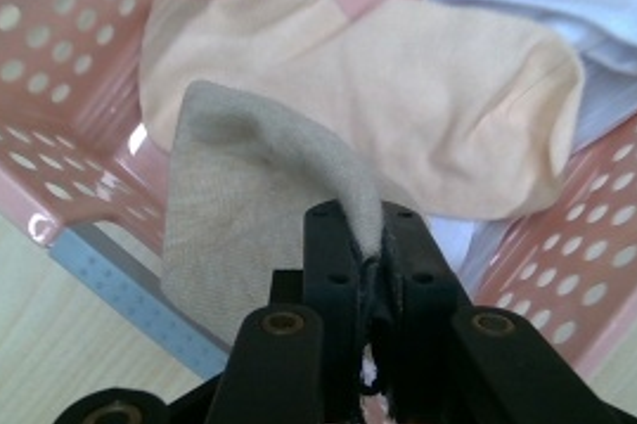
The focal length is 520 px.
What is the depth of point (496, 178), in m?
0.203
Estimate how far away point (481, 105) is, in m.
0.201
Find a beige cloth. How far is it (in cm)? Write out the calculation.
Pixel: (441, 84)
Endpoints: (145, 34), (571, 138)
Span in the image = sqrt((571 - 145)^2 + (138 - 34)^2) = 439 px
Physical span ≈ 17.6 cm
Distance = focal length * physical span / span in the image = 520 * 17.6 / 439 = 20.8 cm
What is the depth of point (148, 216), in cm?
19.7
